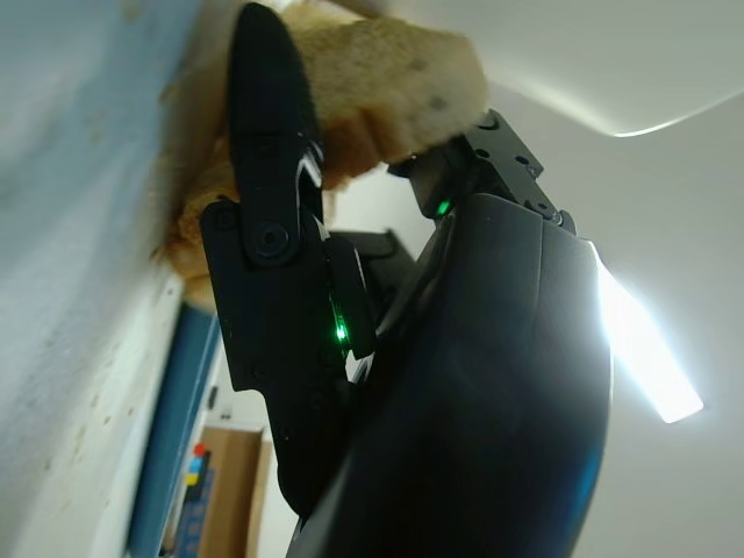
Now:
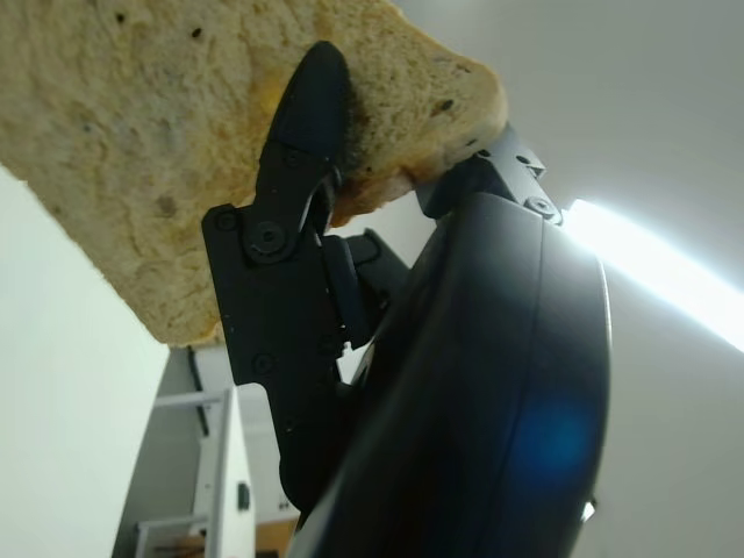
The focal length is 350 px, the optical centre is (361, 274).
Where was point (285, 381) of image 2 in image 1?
on the gripper
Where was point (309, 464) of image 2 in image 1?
on the gripper
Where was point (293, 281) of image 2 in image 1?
moved
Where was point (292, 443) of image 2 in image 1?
on the gripper
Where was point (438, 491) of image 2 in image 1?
on the gripper
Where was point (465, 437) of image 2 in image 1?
on the gripper
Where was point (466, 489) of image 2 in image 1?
on the gripper
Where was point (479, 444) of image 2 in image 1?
on the gripper
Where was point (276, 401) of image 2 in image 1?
on the gripper
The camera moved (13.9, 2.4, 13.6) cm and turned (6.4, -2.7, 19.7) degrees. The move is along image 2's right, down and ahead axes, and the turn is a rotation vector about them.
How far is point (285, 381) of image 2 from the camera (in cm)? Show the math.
Same point in image 1: it moves with the camera, so can't triangulate
Depth ≈ 7.5 cm
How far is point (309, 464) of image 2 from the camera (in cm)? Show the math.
Same point in image 1: it moves with the camera, so can't triangulate
Depth ≈ 7.2 cm
